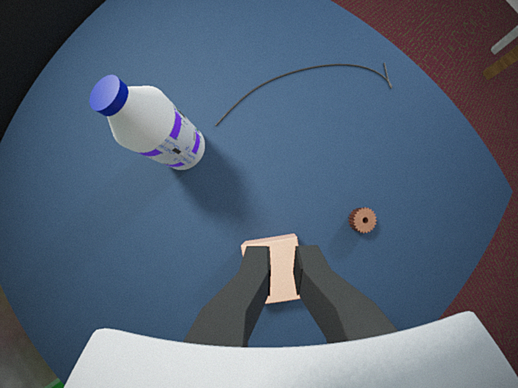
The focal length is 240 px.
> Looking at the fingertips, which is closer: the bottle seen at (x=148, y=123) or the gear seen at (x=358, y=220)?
The bottle
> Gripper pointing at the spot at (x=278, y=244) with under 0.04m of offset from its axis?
No
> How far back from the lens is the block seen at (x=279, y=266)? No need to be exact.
0.25m
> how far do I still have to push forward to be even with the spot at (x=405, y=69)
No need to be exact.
0.26m
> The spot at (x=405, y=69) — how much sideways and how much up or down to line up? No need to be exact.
0.22m to the right, 0.15m up
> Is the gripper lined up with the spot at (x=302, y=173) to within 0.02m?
No
